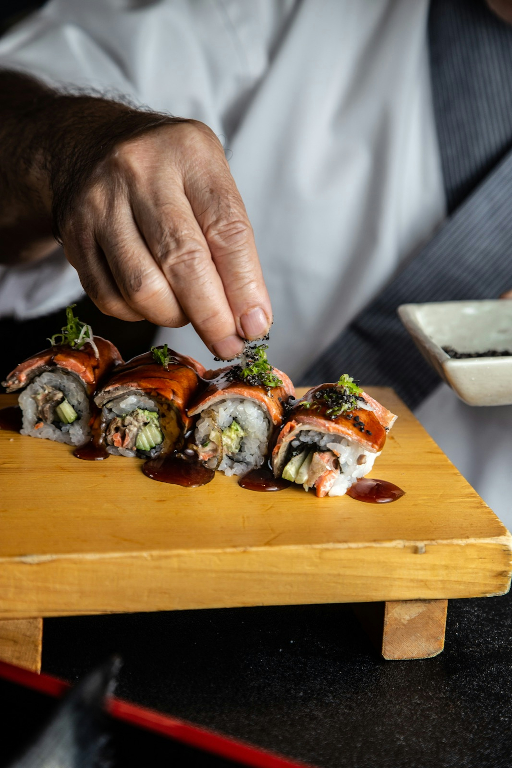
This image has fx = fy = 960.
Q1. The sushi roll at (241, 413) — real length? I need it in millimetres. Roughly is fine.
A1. Roughly 66mm at its longest.

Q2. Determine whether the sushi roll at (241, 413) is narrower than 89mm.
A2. yes

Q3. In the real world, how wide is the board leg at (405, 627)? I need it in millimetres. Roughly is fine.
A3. Looks like 26mm.

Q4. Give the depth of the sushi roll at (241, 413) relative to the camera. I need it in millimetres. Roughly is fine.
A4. The sushi roll at (241, 413) sits about 486mm away.

